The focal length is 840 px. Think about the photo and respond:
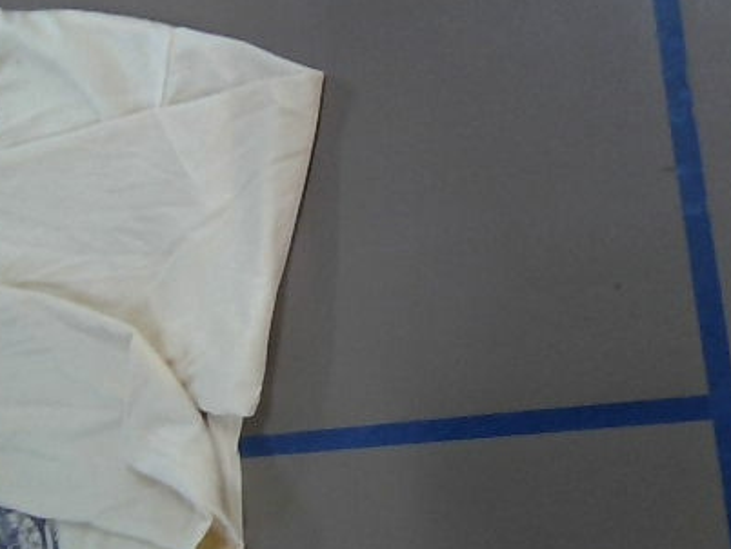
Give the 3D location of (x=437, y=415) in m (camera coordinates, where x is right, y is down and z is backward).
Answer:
(0.031, 0.061, -0.359)

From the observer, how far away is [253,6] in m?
0.400

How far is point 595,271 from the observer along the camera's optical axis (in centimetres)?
34.0

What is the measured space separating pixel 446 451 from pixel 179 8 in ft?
0.810

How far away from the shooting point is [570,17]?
34.8 cm

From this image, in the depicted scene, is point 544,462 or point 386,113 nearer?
point 544,462

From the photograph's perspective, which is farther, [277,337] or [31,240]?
[31,240]

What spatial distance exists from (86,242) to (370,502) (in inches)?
7.41

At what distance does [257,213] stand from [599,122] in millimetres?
153

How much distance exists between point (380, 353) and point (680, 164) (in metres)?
0.148

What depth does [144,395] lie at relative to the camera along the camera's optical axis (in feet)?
1.313

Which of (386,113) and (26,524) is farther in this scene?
(26,524)

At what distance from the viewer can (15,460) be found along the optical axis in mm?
430

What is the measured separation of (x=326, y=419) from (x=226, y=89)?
15.9 centimetres

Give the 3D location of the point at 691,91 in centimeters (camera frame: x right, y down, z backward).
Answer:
(13.0, -7.3, -33.0)

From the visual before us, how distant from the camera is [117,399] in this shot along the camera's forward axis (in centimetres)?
40.8

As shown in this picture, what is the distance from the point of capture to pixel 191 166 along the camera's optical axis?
1.303ft

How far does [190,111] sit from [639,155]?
0.205 metres

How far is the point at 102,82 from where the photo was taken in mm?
422

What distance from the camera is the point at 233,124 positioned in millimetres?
389

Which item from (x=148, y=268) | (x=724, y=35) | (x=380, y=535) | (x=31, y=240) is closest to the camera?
(x=724, y=35)

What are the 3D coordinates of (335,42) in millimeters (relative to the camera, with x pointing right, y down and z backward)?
(-14, -106, -385)

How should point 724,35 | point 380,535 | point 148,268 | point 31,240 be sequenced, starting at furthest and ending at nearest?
1. point 31,240
2. point 148,268
3. point 380,535
4. point 724,35
